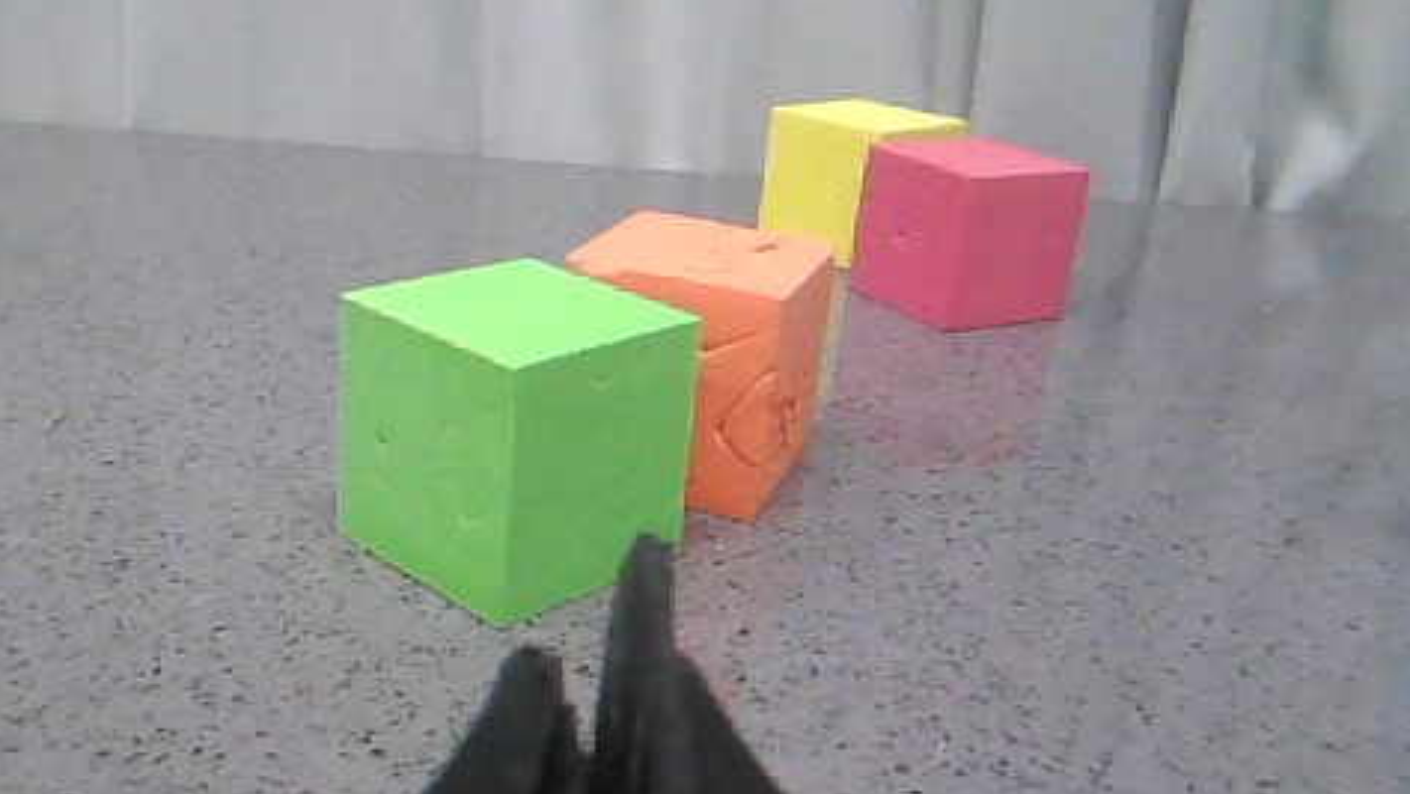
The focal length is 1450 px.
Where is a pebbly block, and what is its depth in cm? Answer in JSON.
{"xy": [974, 221], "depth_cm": 52.9}
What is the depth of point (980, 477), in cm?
41.9
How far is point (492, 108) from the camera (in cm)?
77.2
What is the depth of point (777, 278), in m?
0.370
